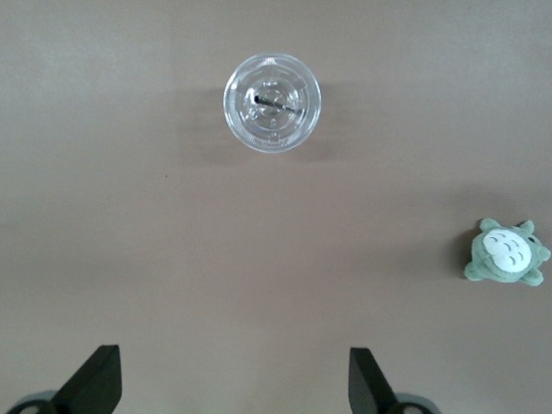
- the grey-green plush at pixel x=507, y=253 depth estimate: 515 millimetres.
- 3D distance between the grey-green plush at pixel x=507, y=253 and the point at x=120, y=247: 546 millimetres.
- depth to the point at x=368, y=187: 563 millimetres.
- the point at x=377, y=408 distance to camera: 113 millimetres.
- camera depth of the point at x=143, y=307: 610 millimetres.
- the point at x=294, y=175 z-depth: 558 millimetres.
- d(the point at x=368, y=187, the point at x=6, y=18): 541 millimetres.
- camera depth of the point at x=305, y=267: 593 millimetres.
